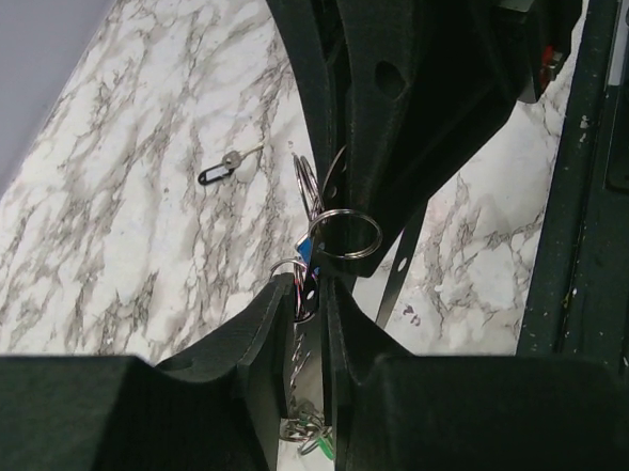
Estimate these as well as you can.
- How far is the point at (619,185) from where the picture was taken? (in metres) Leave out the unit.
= 0.35
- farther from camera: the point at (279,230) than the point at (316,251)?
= Yes
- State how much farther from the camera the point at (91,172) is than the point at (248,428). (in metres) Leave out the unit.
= 0.51
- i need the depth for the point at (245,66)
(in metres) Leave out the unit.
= 0.55
